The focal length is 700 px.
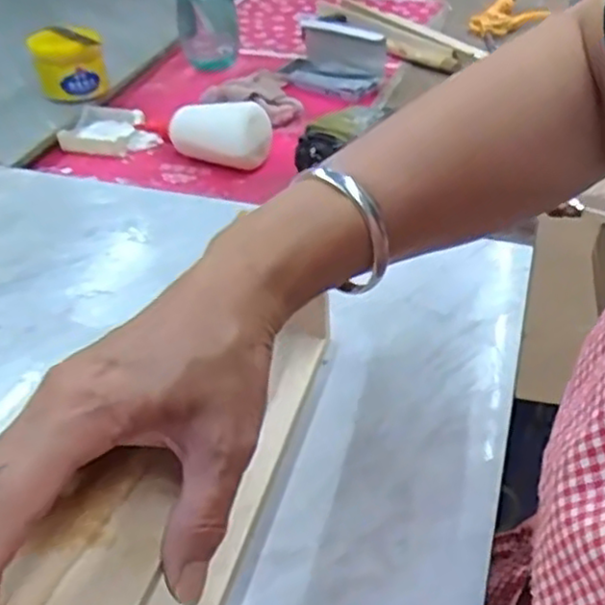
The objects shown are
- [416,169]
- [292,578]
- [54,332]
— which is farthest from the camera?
[54,332]

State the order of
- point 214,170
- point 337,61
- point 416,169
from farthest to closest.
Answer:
point 337,61 > point 214,170 > point 416,169

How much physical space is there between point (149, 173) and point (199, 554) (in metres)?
0.545

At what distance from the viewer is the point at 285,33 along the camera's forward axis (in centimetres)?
105.5

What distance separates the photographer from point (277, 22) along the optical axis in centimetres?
108.6

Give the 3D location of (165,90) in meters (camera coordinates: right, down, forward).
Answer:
(-0.172, -0.266, 0.906)

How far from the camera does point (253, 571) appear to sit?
0.359 metres

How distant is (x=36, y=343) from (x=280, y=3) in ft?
2.718

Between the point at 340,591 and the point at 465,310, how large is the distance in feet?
0.789

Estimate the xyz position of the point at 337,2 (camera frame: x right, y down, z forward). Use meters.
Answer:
(0.055, -0.470, 1.129)

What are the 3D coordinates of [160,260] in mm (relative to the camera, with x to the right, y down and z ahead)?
(-116, -34, 578)

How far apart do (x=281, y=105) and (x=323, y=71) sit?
0.118 metres

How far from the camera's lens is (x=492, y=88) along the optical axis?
321 millimetres

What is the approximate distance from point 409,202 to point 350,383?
185 mm

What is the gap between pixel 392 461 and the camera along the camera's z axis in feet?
1.354

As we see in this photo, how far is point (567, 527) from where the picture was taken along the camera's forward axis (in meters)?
0.174

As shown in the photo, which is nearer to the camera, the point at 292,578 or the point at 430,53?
the point at 292,578

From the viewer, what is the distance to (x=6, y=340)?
1.668 feet

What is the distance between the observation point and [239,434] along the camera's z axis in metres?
0.264

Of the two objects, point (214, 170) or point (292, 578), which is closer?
point (292, 578)

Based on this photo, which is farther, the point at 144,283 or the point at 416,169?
the point at 144,283

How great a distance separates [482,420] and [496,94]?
0.204m

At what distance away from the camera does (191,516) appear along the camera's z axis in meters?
0.256
